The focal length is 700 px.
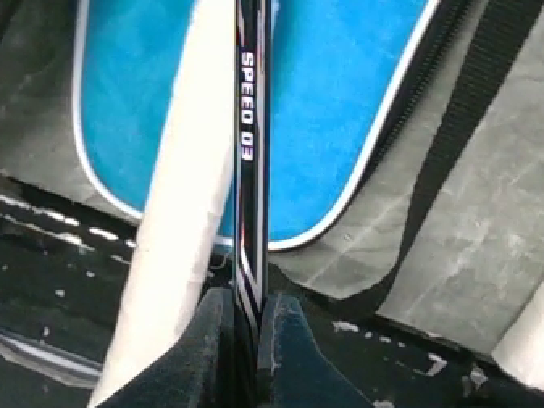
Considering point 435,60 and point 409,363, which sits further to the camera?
point 409,363

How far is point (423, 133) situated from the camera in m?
0.252

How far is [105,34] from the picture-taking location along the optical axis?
23.2cm

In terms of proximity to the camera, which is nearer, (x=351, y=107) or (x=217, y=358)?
(x=217, y=358)

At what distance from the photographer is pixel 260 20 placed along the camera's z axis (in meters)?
0.114

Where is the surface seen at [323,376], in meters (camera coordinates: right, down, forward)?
(0.007, 0.023, 0.093)

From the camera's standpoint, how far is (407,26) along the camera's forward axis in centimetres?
22.4

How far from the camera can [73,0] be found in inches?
9.12

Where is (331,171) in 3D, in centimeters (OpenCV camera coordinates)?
(2.1, -1.1, 24.0)

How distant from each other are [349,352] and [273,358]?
0.192 m

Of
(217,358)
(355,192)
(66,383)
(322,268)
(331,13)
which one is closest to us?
(217,358)

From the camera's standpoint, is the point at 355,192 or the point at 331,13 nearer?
the point at 331,13

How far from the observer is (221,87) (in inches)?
8.45

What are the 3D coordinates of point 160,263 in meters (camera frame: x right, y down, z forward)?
(-0.037, 0.020, 0.234)

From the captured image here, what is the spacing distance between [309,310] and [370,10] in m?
0.120

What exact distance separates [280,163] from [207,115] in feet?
0.117

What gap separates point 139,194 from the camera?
248mm

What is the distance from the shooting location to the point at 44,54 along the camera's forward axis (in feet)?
0.836

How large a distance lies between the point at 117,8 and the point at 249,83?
5.12 inches

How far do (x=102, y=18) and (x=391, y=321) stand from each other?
15.7cm

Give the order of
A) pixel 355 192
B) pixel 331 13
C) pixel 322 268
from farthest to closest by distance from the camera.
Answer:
pixel 322 268 → pixel 355 192 → pixel 331 13

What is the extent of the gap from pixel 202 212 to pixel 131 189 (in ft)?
0.114

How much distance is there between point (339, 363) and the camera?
0.288 metres
